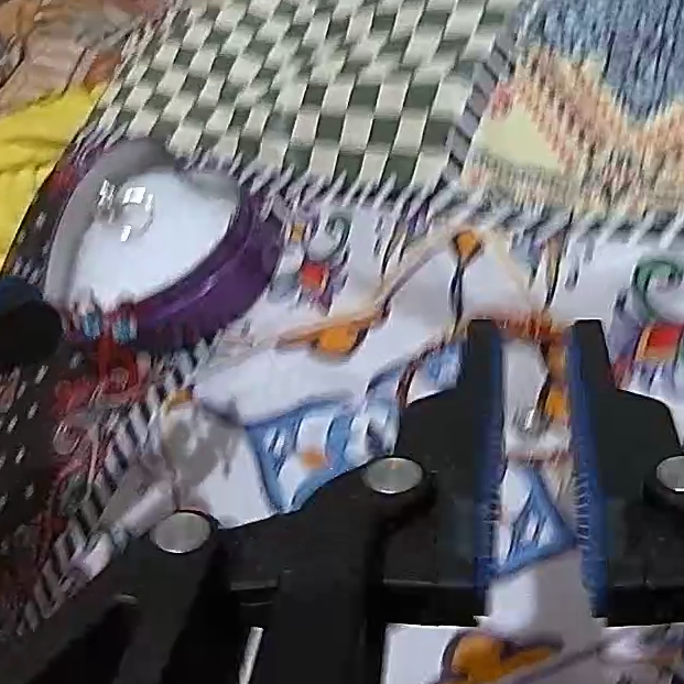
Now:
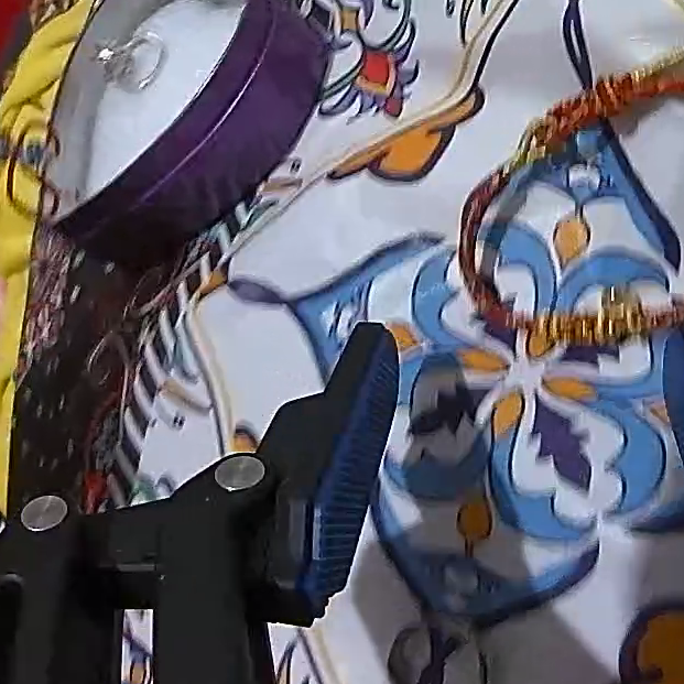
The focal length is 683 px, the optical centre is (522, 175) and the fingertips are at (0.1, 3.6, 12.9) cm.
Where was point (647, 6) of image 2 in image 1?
[502, 283]
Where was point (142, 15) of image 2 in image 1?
[132, 172]
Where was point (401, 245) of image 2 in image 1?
[324, 401]
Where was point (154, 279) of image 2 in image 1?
[118, 380]
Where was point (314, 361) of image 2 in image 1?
[257, 467]
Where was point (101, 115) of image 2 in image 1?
[87, 244]
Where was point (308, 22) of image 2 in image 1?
[265, 225]
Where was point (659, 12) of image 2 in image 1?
[508, 288]
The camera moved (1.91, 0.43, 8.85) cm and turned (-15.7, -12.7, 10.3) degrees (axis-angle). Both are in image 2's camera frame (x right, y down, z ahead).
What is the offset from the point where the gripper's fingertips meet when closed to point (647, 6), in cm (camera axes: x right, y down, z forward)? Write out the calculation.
Match in image 1: (502, 283)
Lens distortion: too large to triangulate
Estimated depth ≈ 12.7 cm
Right of the camera ≈ 2.4 cm
Down from the camera ≈ -3.3 cm
From the fingertips = (right, down, depth) - fingertips = (2.4, -3.3, 12.7) - (0.1, 3.6, 12.9) = (2.3, -6.9, -0.2) cm
Is that point where the fingertips would close? no
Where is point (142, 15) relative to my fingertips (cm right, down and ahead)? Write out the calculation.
Match in image 1: (132, 172)
Lens distortion: large, but it has little effect on this depth
Corrected for the turn = (132, 172) rotated by (15.7, 12.7, -10.3) degrees = (295, 43)
Shift in x = 295 - 142 = 153 px
Pixels from centre = 295 - 522 = -227 px
Depth = (focal length * move right - pixels from centre * move ahead) / shift = (683 * 1.91 - (-227) * 8.85) / 153 = (1304.53 - (-2008.95)) / 153 = 3313.48 / 153 = 21.7 cm
Right of the camera ≈ -13.9 cm
Down from the camera ≈ -5.8 cm
From the fingertips = (right, down, depth) - fingertips = (-13.9, -5.8, 21.7) - (0.1, 3.6, 12.9) = (-14.0, -9.4, 8.8) cm
Is that point where the fingertips would close? no
